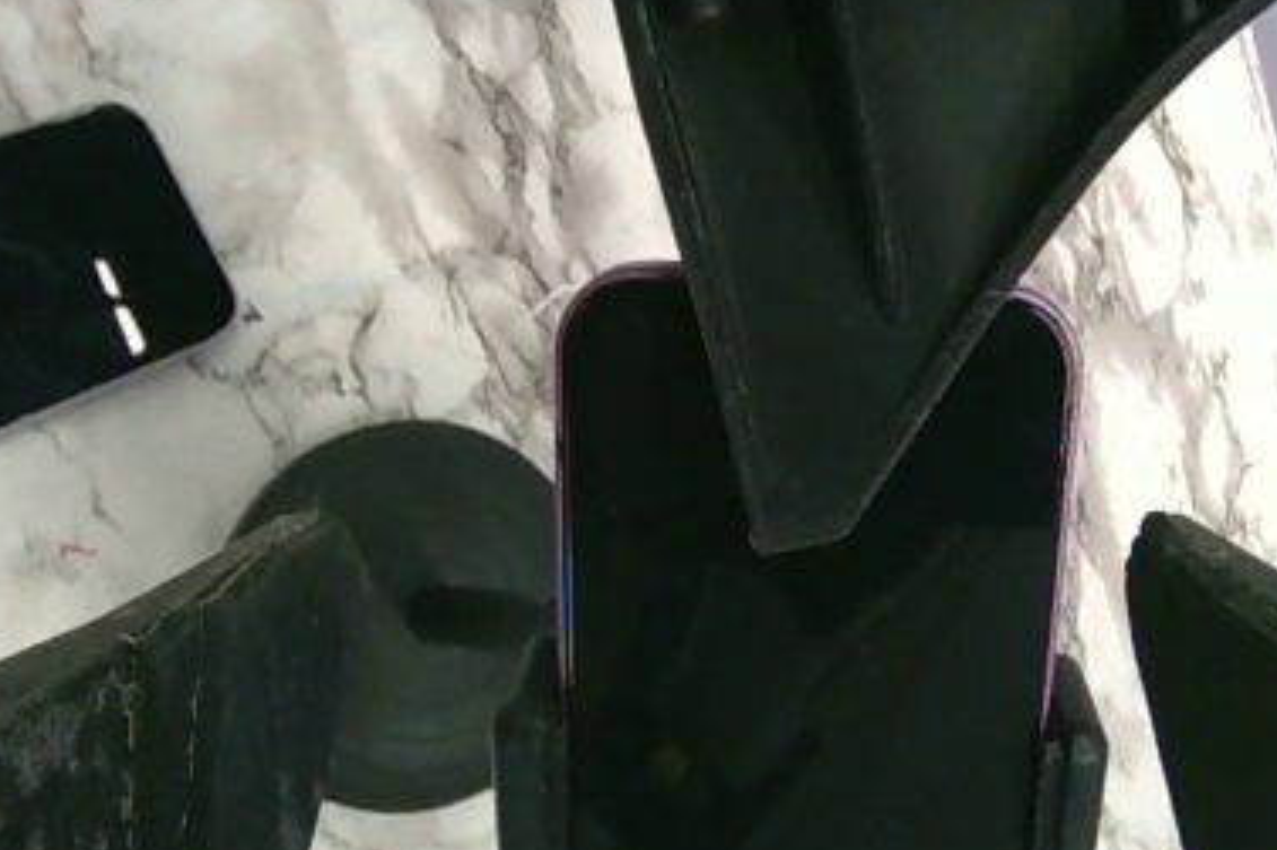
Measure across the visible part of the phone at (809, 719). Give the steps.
Actual size ≈ 6.9 cm
Opposite edges: (566, 705), (1042, 733)
Size in pixels = √((1042 - 566)² + (733 - 705)²) = 477 px
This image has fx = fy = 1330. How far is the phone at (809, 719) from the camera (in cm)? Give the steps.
Distance from the camera = focal length · actual size / size in pixels = 1330 · 6.9 / 477 = 19.2 cm
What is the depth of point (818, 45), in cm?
14.9
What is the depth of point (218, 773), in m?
0.112
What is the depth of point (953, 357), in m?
0.167
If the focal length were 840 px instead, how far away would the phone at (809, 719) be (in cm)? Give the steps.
Distance from the camera = focal length · actual size / size in pixels = 840 · 6.9 / 477 = 12.2 cm
